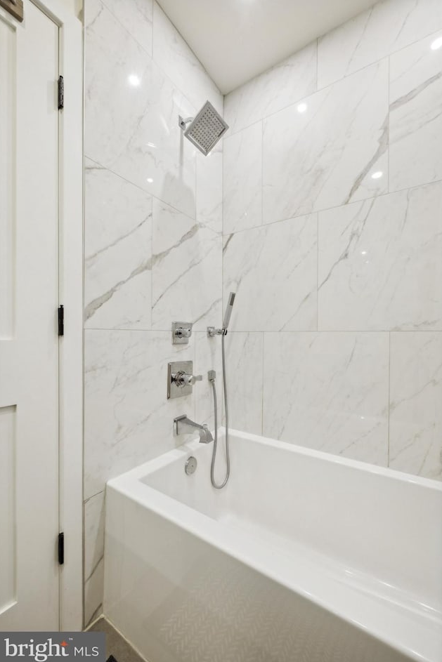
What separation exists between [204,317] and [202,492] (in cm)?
92

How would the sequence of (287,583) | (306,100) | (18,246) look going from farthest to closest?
(306,100), (18,246), (287,583)

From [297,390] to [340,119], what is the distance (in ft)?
4.40

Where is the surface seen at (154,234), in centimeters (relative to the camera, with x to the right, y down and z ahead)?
(-30, -44, 131)

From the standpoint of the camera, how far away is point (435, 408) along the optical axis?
1.16 m

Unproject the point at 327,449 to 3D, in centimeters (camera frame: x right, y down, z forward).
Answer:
(52, 58, 141)

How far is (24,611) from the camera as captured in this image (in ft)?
2.93

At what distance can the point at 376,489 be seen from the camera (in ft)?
4.06

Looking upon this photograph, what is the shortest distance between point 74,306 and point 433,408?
1.43m

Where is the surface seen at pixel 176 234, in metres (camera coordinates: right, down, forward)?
(-0.22, -0.48, 1.44)

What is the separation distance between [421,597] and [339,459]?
0.52m

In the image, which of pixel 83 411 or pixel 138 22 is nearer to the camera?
pixel 83 411

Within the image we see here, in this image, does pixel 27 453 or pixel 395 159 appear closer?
pixel 27 453

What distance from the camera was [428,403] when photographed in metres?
1.17

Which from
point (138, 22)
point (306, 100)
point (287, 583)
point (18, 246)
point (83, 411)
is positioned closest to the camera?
point (287, 583)

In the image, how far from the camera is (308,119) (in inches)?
58.3

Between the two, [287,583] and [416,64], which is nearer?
[287,583]

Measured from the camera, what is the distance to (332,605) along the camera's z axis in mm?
638

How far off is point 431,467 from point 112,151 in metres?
1.80

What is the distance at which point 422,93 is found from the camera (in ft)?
3.90

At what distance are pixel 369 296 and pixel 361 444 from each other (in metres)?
0.67

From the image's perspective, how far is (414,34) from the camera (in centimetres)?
121

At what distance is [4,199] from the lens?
851 mm
